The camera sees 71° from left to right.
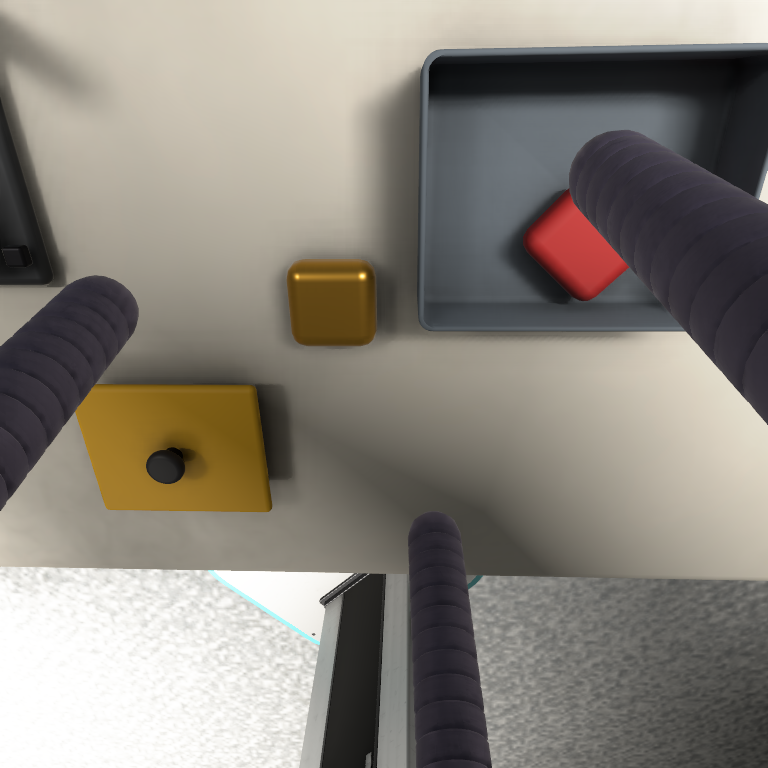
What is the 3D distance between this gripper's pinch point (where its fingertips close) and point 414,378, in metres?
0.214

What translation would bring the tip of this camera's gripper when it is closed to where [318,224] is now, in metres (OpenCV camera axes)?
(-0.036, -0.084, 0.170)

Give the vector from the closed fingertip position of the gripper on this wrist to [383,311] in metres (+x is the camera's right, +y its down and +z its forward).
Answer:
(0.001, -0.037, 0.192)

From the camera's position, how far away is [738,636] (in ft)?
4.958

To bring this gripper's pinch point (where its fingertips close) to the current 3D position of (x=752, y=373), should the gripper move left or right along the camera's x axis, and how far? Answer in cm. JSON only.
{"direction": "right", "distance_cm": 3.8}

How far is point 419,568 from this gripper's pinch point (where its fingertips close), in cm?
6.4

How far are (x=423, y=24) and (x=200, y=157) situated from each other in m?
0.135

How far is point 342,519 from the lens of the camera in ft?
1.347

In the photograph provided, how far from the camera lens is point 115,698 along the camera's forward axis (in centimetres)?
175.2

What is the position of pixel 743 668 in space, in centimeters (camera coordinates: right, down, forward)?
(105.1, 83.2, 157.2)

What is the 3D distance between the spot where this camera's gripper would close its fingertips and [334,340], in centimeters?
18.0

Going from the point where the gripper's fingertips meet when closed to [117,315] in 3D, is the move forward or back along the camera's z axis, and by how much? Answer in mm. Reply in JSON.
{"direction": "back", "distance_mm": 24}

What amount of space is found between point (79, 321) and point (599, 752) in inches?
87.68

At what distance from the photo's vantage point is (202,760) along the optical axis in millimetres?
1898

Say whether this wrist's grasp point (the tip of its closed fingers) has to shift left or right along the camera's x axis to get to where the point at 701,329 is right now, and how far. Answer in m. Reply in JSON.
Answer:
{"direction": "right", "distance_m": 0.038}

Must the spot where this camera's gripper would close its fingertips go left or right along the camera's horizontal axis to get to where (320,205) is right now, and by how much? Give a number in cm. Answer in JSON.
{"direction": "left", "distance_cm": 3.5}

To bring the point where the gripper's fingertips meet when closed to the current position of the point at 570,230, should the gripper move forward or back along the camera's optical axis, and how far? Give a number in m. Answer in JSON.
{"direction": "forward", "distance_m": 0.141}

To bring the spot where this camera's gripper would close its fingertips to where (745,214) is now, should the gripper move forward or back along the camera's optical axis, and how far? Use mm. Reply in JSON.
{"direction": "back", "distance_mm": 77}

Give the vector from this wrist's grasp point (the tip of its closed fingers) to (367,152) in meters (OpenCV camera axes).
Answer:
(-0.007, -0.118, 0.151)

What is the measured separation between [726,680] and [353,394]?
1838 millimetres
